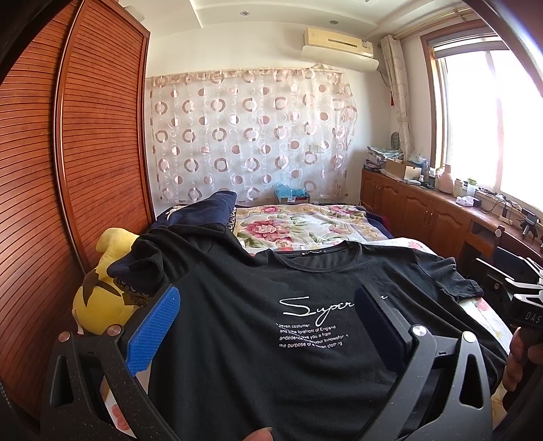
Would the surface at (332, 150) be more than 1 meter from the camera in this shot? True or false?
true
depth of the surface at (224, 282)
[m] A rough figure will do.
Roughly 0.3 meters.
Of the surface at (417, 183) and the surface at (441, 198), is the latter farther from the camera? True or false?
false
